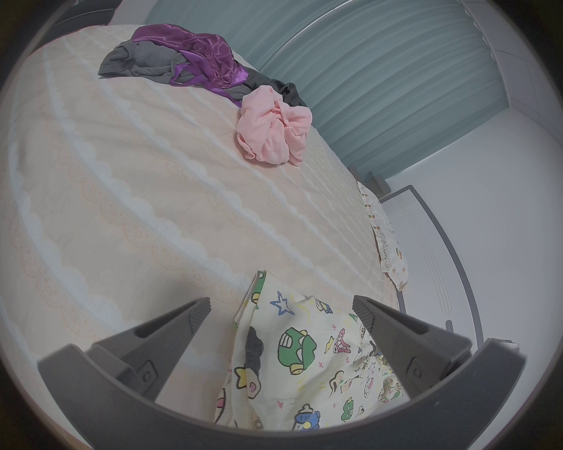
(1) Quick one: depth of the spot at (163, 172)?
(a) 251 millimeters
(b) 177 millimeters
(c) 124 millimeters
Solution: c
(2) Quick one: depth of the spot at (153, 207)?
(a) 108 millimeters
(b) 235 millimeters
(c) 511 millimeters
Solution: a
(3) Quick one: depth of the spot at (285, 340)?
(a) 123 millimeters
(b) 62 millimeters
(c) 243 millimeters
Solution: a
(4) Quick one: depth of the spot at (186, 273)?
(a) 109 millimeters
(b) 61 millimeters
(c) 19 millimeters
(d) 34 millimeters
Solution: a
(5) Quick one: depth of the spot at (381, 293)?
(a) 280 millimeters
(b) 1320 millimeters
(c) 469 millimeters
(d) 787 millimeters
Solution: c
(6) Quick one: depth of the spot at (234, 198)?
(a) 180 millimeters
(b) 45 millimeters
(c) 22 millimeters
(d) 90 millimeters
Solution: a
